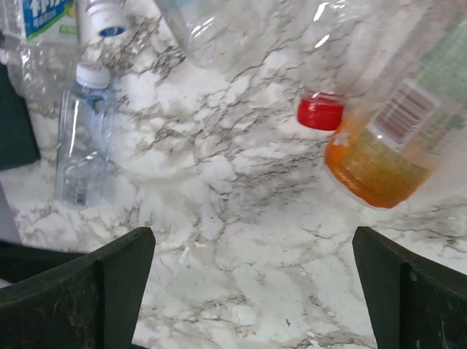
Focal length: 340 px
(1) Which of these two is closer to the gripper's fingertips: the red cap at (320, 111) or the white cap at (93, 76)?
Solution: red cap
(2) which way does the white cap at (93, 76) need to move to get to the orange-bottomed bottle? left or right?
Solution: right
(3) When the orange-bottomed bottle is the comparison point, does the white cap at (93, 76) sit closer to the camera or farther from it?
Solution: farther
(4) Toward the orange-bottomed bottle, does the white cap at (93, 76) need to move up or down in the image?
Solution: down
